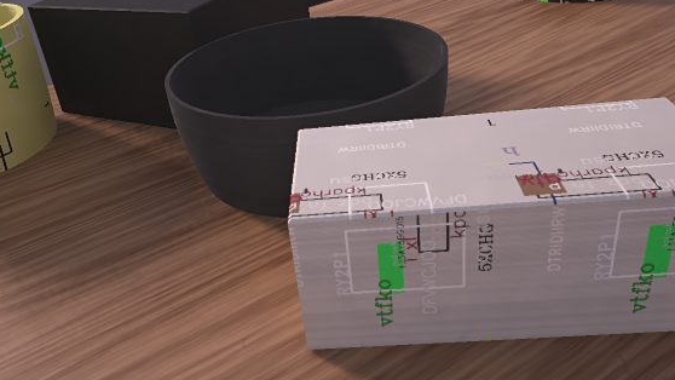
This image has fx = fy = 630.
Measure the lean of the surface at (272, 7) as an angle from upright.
approx. 0 deg

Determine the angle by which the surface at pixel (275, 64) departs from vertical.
approx. 7 deg

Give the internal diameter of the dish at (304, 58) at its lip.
approx. 0.11 m

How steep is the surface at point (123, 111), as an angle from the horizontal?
approx. 90 deg

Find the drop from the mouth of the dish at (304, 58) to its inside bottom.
approx. 0.04 m

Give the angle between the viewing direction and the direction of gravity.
approx. 59 deg

